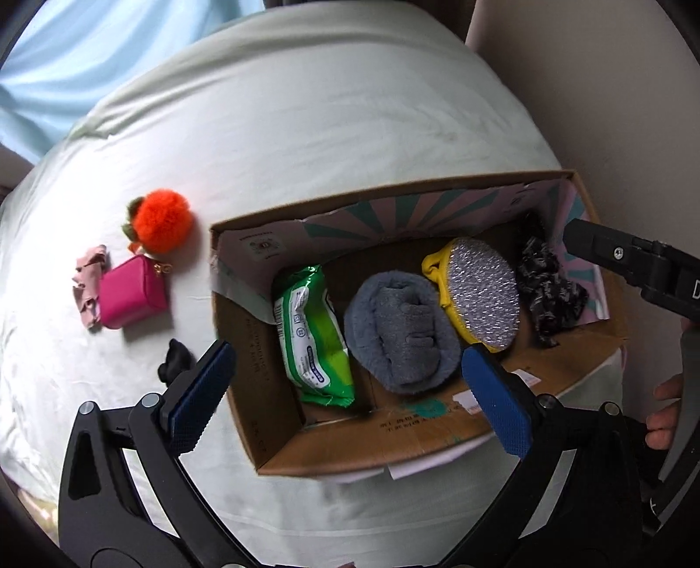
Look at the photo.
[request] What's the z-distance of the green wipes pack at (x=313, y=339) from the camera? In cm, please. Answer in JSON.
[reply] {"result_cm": 18}
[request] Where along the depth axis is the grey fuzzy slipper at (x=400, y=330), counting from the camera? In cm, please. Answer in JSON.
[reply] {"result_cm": 17}
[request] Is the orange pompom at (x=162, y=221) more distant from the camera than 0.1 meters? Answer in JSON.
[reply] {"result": true}
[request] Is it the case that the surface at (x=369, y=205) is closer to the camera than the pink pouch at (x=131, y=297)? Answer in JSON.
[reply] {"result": true}
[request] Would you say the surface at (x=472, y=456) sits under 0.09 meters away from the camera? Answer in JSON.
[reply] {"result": false}
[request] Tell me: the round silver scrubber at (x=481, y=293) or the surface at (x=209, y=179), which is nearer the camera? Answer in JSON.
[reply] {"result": "round silver scrubber at (x=481, y=293)"}
